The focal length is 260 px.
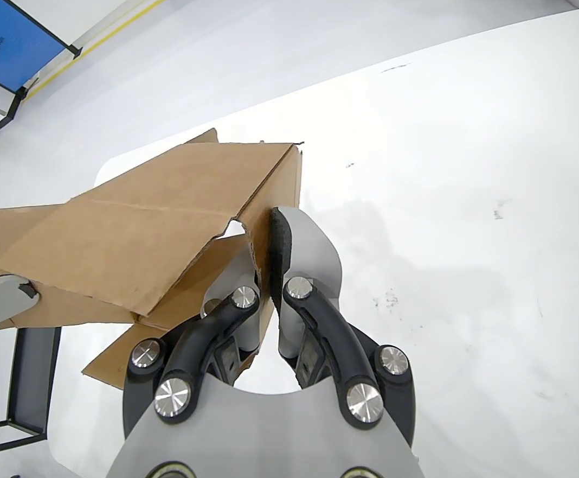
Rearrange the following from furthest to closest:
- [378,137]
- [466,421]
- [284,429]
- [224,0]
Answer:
1. [224,0]
2. [378,137]
3. [466,421]
4. [284,429]

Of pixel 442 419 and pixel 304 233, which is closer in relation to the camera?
pixel 304 233

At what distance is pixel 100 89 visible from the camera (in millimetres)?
2118

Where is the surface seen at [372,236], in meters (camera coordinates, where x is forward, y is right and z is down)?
(0.299, 0.090, -0.003)

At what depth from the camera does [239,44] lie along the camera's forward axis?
1542 mm

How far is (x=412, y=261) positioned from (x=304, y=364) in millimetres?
224

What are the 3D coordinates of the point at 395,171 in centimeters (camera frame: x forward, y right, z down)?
(30.4, 12.1, -7.9)

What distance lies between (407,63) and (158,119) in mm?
1830

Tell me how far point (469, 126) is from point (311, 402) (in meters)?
0.335

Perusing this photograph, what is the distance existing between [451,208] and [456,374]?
0.517 ft

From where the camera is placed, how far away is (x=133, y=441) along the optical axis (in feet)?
0.174

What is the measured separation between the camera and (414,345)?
0.259 meters

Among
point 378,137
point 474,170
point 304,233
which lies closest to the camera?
point 304,233

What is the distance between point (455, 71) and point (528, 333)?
297mm

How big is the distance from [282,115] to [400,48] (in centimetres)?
111.5

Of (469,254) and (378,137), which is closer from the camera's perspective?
(469,254)

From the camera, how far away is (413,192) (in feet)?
0.955

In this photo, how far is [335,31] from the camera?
4.187 feet

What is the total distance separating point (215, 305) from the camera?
87 millimetres

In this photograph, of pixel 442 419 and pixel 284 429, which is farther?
pixel 442 419

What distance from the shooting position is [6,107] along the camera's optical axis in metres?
2.684

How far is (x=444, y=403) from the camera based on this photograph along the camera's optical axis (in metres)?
0.239

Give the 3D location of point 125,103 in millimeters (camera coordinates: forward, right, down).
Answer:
(1891, -1310, -1059)
